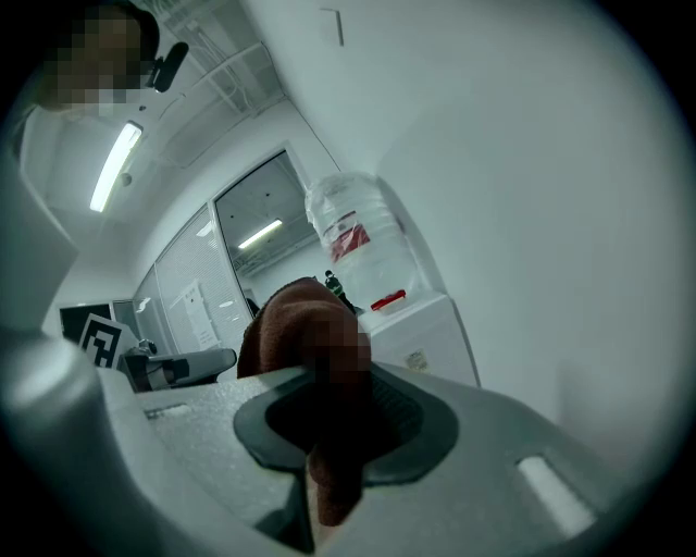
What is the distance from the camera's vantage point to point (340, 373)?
0.088m

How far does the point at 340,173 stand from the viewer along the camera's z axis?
1.512 feet

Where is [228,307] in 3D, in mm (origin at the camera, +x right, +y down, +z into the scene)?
(-1074, 269, 1252)

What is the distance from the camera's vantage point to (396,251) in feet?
1.458

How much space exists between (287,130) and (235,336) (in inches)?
77.28

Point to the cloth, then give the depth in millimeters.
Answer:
(299, 326), 90 millimeters

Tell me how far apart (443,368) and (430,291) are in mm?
229

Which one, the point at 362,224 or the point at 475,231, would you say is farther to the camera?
the point at 362,224

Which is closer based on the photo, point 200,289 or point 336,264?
point 336,264

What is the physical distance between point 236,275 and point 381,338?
1.419 m

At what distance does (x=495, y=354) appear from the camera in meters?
0.280

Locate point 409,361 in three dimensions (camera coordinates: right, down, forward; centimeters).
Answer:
(15.4, 22.4, 39.4)

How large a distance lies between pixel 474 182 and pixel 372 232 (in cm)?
28.4

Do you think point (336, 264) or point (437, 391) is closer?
point (437, 391)

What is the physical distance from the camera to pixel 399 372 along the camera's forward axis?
0.085 meters

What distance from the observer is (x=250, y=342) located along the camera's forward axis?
98 millimetres

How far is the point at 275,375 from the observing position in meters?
0.074

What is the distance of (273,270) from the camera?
14.797 ft
